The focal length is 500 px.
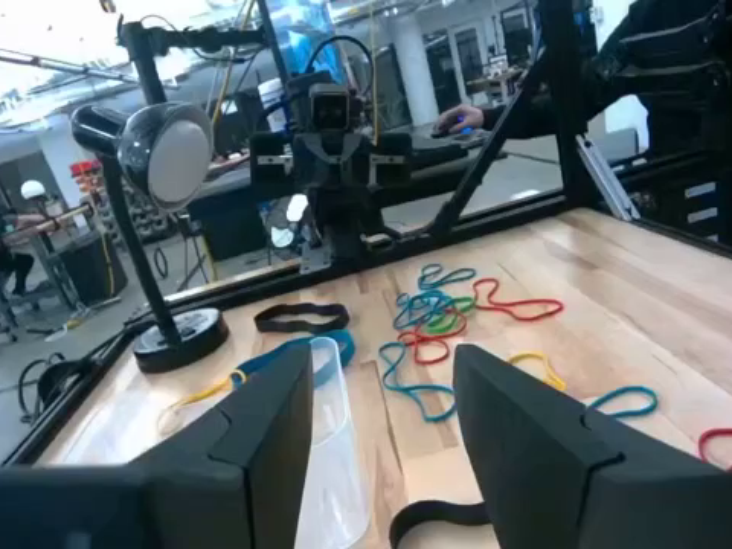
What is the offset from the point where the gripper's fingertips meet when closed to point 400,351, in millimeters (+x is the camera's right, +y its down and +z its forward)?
(30, 59, 398)

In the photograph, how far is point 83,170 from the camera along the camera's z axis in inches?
148.68

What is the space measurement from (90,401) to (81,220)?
3.657m

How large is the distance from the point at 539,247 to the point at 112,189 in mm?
523

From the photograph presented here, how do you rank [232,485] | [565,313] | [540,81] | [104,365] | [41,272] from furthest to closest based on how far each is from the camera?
[41,272] → [540,81] → [104,365] → [565,313] → [232,485]

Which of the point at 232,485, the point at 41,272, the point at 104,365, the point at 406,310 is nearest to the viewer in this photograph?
the point at 232,485

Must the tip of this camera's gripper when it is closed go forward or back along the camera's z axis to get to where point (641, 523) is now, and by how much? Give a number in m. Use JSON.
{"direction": "back", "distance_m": 0.058}

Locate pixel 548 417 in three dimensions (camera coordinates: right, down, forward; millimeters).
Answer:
(26, 21, 72)

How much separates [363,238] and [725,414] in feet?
1.720

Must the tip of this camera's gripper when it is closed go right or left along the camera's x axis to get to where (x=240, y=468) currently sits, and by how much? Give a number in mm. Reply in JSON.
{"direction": "left", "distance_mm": 19}

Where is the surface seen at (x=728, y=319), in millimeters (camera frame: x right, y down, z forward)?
(296, 37, 416)

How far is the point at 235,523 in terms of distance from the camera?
52mm

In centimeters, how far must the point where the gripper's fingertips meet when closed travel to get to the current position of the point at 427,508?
23.3

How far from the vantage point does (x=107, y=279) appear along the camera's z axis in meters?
3.600

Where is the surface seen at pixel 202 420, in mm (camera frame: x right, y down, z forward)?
(-24, 21, 70)

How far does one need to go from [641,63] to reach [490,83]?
331.1 centimetres

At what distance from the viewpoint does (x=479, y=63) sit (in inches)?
152.51

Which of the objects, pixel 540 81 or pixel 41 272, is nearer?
pixel 540 81

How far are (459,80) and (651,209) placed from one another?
3451 millimetres

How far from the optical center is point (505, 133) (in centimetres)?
74.3

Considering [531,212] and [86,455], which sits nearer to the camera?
[86,455]

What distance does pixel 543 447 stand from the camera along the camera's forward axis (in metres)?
0.069

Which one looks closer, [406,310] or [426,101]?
[406,310]

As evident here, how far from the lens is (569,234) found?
2.131ft

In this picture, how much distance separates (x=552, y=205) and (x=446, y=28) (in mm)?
3458

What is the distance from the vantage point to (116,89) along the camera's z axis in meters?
4.039

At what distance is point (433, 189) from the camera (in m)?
0.920
